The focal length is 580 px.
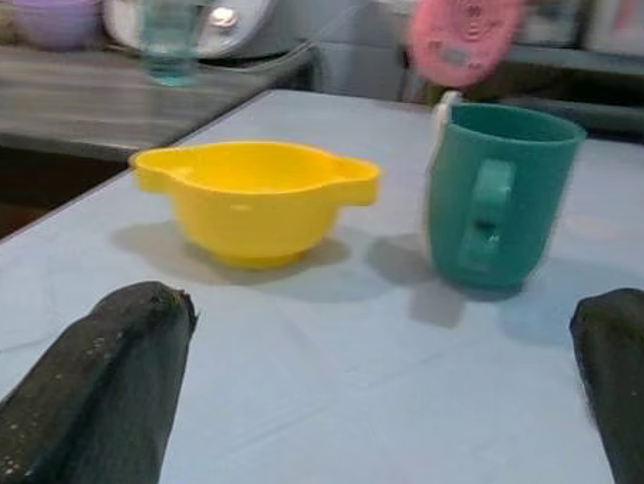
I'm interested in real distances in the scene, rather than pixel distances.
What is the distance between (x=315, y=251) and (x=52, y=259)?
16.2 centimetres

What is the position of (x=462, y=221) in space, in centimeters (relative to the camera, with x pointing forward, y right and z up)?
(31.3, 7.5, 1.1)

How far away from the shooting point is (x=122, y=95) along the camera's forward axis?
2.459 feet

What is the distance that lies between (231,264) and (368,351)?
0.109 m

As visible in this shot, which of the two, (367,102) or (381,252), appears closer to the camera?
(381,252)

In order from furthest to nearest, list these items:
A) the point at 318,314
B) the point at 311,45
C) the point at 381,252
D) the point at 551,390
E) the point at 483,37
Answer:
the point at 311,45, the point at 483,37, the point at 381,252, the point at 318,314, the point at 551,390

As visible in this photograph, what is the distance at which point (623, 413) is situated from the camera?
0.084 meters

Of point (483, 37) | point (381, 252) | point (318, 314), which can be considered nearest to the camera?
point (318, 314)

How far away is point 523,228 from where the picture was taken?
310 millimetres

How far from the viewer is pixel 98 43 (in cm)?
101.8

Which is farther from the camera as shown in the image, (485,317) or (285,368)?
(485,317)

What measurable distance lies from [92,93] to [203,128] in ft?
0.658

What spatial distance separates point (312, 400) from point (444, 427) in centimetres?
5.7

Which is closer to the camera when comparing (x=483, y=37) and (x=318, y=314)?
(x=318, y=314)

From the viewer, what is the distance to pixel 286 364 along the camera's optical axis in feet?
0.896

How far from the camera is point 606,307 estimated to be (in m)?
0.092

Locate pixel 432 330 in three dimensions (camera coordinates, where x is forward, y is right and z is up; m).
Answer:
(0.307, 0.059, -0.047)

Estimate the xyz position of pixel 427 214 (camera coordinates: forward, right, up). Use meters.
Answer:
(0.338, 0.061, 0.016)

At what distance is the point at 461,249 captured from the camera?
0.319m

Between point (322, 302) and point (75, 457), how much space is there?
0.268m

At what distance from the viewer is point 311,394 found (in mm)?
255

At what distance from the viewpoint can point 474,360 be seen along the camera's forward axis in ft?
0.937

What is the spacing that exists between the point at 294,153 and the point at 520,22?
514mm
